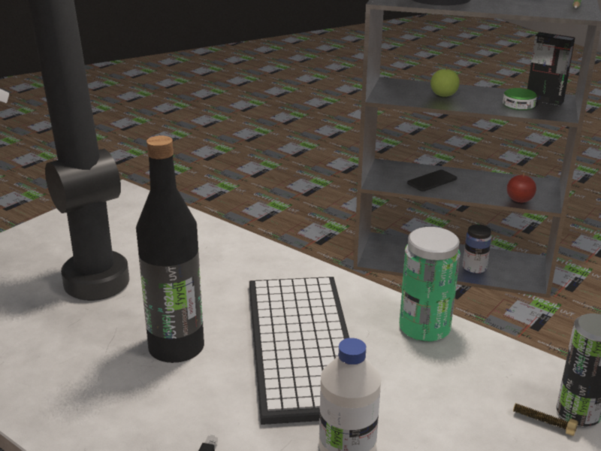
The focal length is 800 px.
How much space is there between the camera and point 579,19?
1922 mm

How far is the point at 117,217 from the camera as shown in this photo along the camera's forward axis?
1408 mm

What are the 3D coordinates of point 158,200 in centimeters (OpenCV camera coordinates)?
(-17.1, -3.0, 96.2)

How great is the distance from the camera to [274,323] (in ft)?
3.631

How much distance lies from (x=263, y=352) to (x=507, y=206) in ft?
4.329

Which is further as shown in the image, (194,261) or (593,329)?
(194,261)

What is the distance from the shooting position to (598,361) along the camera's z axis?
90.5 centimetres

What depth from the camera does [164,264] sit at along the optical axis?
98.3 cm

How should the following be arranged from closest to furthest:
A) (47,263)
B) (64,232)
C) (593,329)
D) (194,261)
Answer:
(593,329) < (194,261) < (47,263) < (64,232)

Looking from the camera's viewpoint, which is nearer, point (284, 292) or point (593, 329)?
point (593, 329)

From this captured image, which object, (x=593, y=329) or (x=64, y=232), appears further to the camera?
(x=64, y=232)

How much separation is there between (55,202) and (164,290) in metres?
0.248

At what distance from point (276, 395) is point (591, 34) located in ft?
4.766

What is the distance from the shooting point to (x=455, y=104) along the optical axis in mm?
2145

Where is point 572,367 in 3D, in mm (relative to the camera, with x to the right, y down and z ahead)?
(316, 164, 927)

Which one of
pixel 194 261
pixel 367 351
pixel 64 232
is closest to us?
pixel 194 261

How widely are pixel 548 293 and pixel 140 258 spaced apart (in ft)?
5.182

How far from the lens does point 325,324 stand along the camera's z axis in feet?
3.630

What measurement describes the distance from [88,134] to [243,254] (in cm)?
33.5

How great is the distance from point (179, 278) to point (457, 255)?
1.192ft

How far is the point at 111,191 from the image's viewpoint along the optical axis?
3.710ft

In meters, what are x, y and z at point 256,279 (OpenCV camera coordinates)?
(-0.068, 0.084, 1.235)

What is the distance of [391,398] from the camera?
99.9 cm
